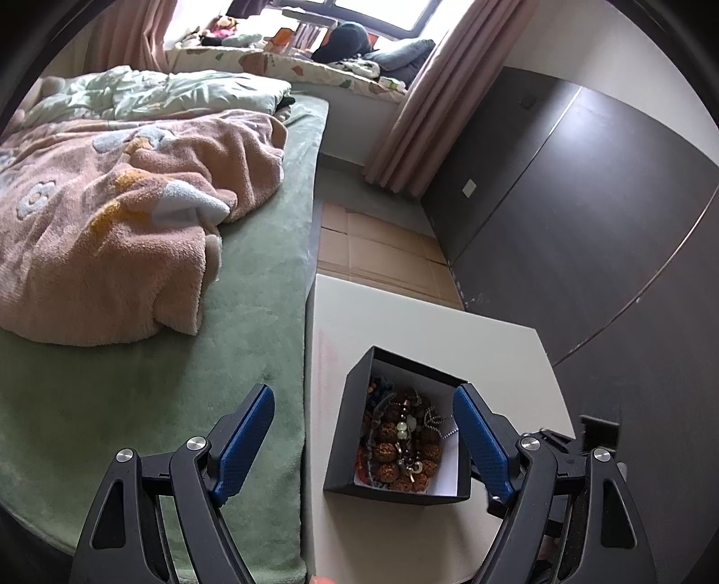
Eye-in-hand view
> Which is nearer to us in this shot, the point at (476,277) or the point at (191,421)? Answer in JSON.
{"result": "point at (191,421)"}
> Q: distance between the point at (331,429) and the bed @ (189,360)? Use m. Answer in JSON.
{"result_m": 0.141}
> Judging from the image, how far is the point at (282,187) from the point at (222,282)? Use m. Answer in JSON.
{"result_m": 0.250}
